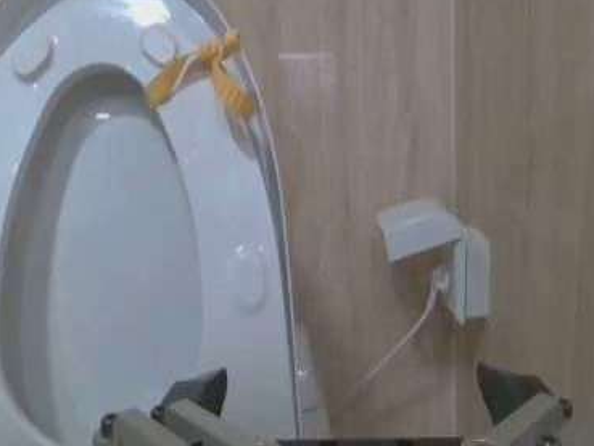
Looking at the point at (387, 218) and the point at (251, 361), what sits nearer the lens is the point at (251, 361).
Looking at the point at (467, 132) and the point at (158, 31), what sits nearer the lens is the point at (158, 31).
The camera is separated from the point at (564, 247) by 55.5 cm.
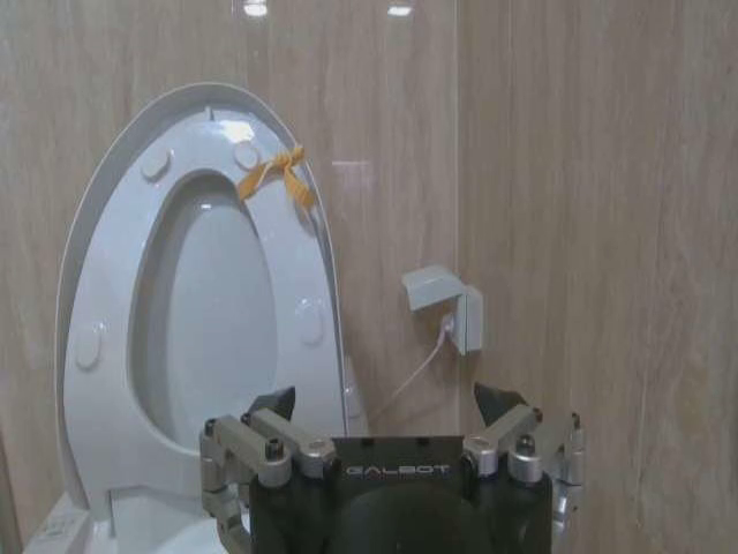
Looking at the point at (386, 301) and the point at (728, 290), what sits nearer the lens is the point at (728, 290).
Looking at the point at (426, 76) and the point at (323, 391), what sits nearer the lens is the point at (323, 391).
The camera is separated from the point at (635, 140) by 38.8 cm.
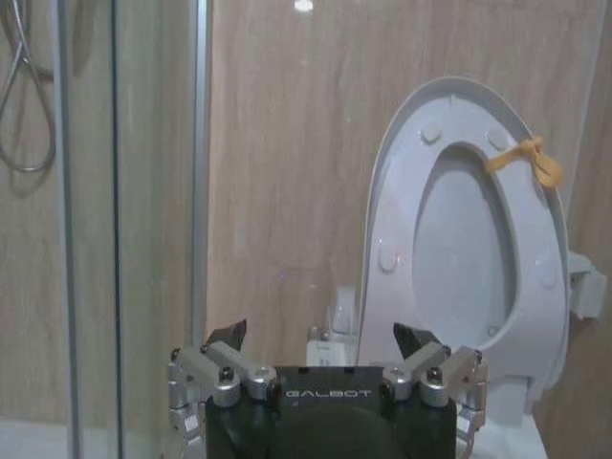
Looking at the point at (101, 354) and the point at (326, 123), what sits nearer the lens is the point at (101, 354).
Looking at the point at (449, 318) and the point at (533, 118), what sits nearer the lens is the point at (449, 318).
The camera is separated from the point at (501, 313) by 63.6 cm.
